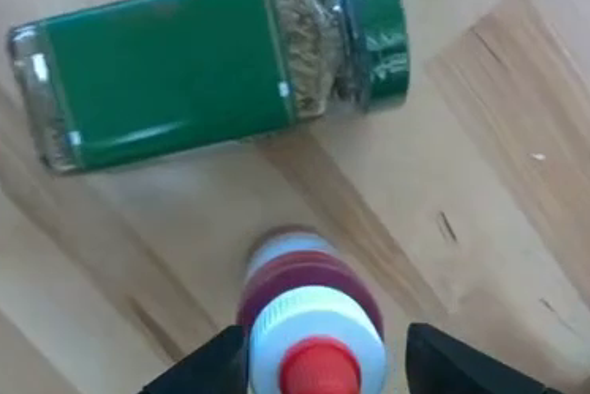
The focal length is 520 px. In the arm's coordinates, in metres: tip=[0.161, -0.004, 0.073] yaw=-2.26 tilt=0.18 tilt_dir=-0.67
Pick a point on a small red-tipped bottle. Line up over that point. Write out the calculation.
Small red-tipped bottle: at (315, 363)
Spot straight below the gripper: (337, 352)
Offset right in the picture ~ -0.005 m
Offset up in the picture ~ 0.003 m
Picture right, in the arm's axes = (cos(yaw), sin(yaw)) = (cos(-2.26), sin(-2.26)) = (-0.636, -0.772)
Picture up, in the arm's axes = (-sin(yaw), cos(yaw)) = (0.772, -0.636)
Move = offset right * picture right + offset up * picture up = -0.005 * (-0.636, -0.772) + 0.003 * (0.772, -0.636) = (0.005, 0.002) m
Target = tip + move = (0.161, -0.004) + (0.005, 0.002) = (0.166, -0.002) m
Distance to move = sqrt(0.005**2 + 0.002**2) = 0.005 m
Lined up before the move (within 0.02 m)? 0.005 < 0.02, so yes
